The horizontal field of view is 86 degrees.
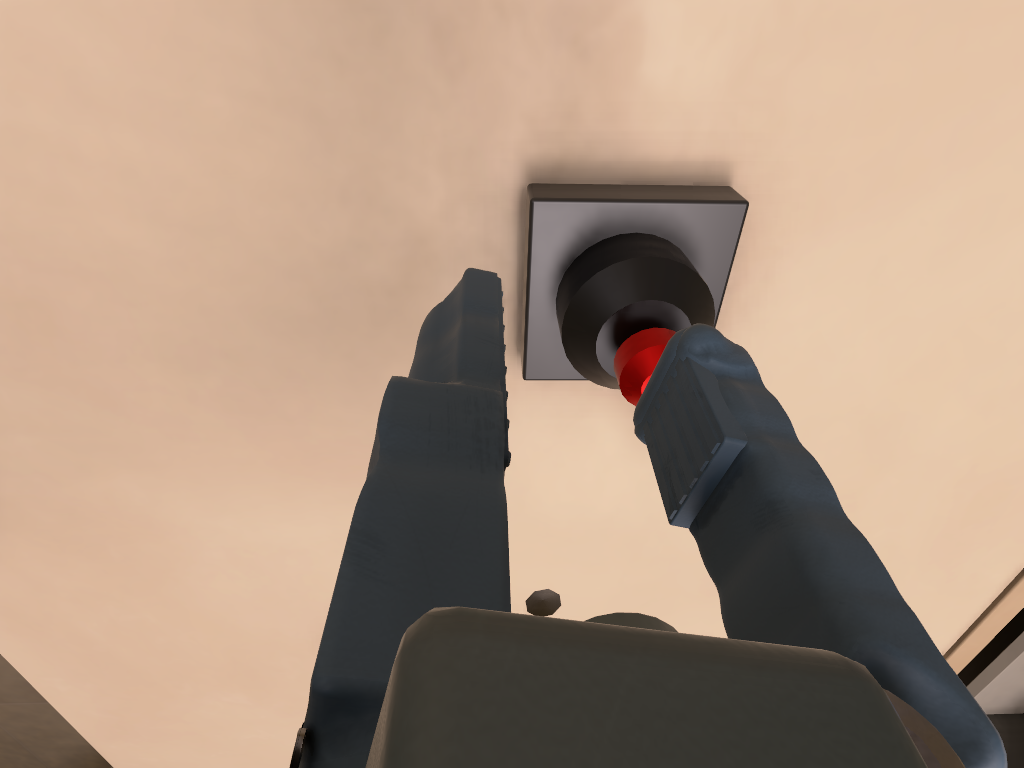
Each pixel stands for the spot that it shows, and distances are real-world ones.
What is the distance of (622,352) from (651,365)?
0.01m

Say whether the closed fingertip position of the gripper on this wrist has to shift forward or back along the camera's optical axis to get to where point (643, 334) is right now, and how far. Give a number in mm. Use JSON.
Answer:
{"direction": "forward", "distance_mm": 57}

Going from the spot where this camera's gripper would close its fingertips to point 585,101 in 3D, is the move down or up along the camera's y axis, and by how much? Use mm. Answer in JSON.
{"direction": "up", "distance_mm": 103}

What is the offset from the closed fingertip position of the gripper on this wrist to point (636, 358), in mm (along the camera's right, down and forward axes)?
(51, 6, 52)

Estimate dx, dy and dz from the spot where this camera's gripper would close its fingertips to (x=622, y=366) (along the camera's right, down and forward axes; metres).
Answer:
(0.047, 0.009, 0.056)

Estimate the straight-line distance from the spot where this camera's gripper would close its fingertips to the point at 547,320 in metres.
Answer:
0.12

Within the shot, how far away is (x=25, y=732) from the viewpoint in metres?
2.15

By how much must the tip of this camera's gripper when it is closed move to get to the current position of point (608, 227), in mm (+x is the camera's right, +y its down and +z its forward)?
(47, -52, 88)

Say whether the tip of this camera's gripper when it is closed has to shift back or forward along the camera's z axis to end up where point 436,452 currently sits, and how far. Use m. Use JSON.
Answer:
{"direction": "back", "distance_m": 0.068}

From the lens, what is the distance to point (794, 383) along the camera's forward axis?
1.054ft

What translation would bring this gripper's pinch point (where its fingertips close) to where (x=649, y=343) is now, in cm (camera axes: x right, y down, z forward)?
(5.6, 0.1, 5.2)

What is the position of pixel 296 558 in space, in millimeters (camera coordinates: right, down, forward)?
(-156, 127, 401)

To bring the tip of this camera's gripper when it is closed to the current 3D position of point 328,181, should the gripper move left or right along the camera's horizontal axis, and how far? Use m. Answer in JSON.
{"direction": "left", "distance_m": 0.076}

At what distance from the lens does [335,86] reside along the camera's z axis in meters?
0.23

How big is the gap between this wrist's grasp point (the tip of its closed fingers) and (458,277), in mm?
133

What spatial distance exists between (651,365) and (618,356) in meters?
0.02

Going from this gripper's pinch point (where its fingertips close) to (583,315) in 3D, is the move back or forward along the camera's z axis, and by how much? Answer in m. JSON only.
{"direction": "forward", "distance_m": 0.077}

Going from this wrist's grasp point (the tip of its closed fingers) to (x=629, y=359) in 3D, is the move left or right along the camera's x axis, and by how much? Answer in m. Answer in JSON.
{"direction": "right", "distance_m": 0.049}

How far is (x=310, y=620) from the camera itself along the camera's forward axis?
0.45 meters

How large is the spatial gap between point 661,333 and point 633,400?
0.03m
